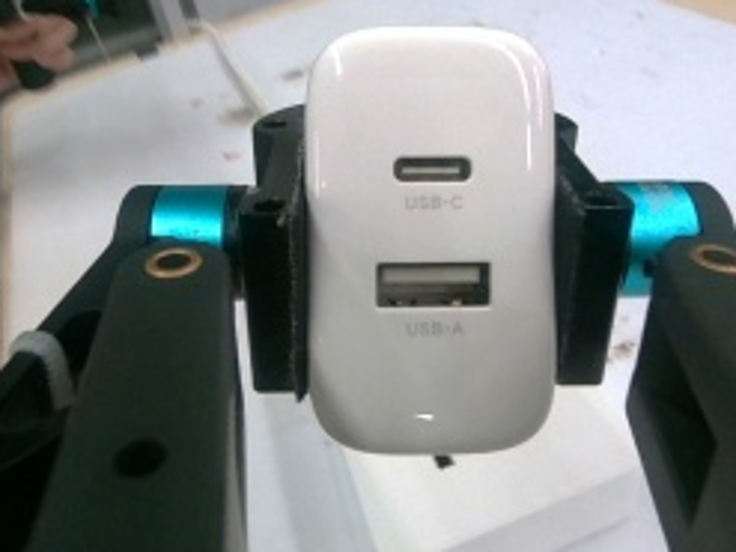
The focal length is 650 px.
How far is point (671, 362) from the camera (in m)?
0.074
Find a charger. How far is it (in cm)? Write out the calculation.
Pixel: (430, 108)
Edges: (429, 28), (429, 452)
Span in pixels = 452 − 28 = 424 px
Real span ≈ 5.8 cm
Distance = focal length × real span ÷ span in pixels = 650 × 5.8 ÷ 424 = 8.9 cm
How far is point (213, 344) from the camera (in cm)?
6.3
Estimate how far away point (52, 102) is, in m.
0.568
